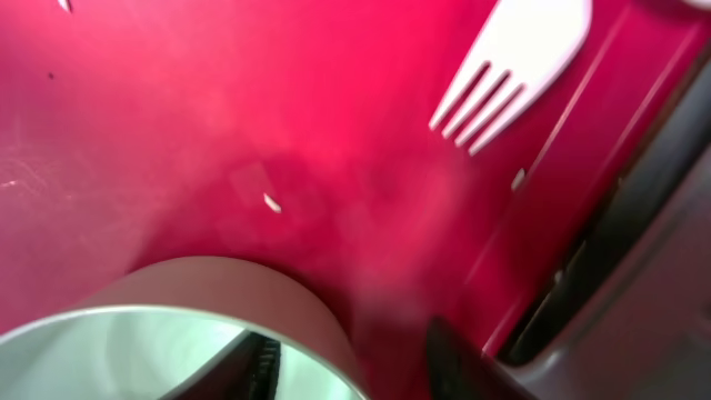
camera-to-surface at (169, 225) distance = 12.1 cm
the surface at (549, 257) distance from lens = 12.2 cm
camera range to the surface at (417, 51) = 10.6 cm
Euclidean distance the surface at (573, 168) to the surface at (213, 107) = 11.5 cm
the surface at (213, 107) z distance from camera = 10.9 cm
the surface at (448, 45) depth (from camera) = 10.6 cm
